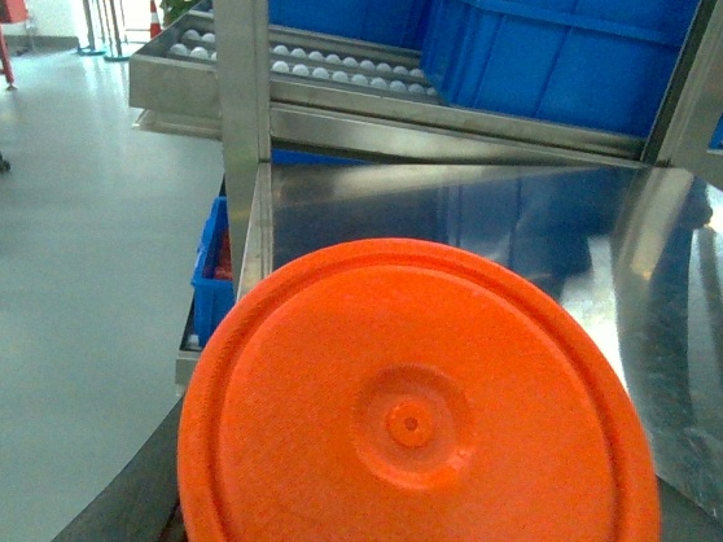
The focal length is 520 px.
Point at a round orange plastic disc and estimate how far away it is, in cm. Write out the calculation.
Pixel: (395, 390)
Opposite edges: (188, 391), (623, 391)
Apparent size = 623 - 188 = 435 px
Real size ≈ 5.5 cm
Distance = focal length · real size / apparent size = 520 · 5.5 / 435 = 6.6 cm
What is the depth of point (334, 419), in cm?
6.7
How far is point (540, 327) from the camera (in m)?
0.067
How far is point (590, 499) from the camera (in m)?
0.062
